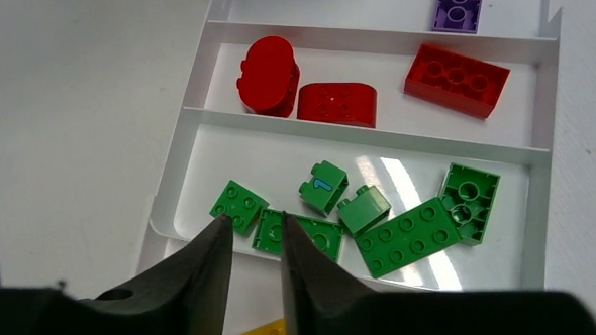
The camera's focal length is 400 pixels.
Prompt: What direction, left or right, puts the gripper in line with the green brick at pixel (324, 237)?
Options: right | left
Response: right

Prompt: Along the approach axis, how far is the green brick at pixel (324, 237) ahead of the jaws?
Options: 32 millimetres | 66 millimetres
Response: 66 millimetres

